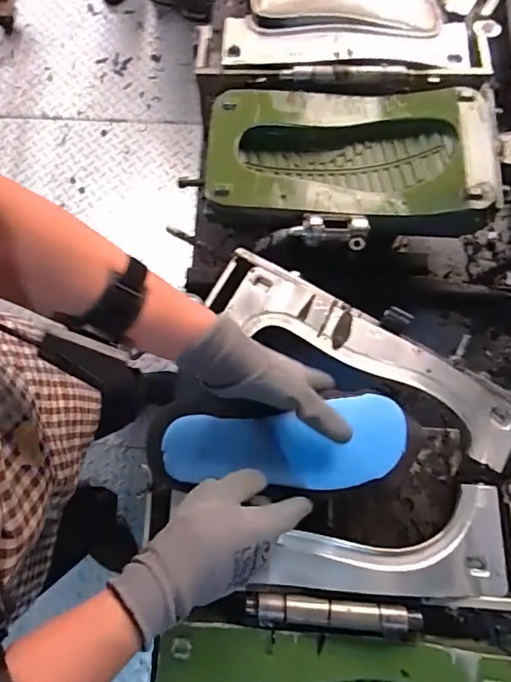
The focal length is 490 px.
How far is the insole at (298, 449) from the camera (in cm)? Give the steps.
Edge pixels: (162, 463), (407, 433)
Real size ≈ 24.4 cm
Apparent size = √((407 - 162)² + (463 - 433)²) = 247 px
Distance = focal length · real size / apparent size = 490 · 24.4 / 247 = 48.4 cm
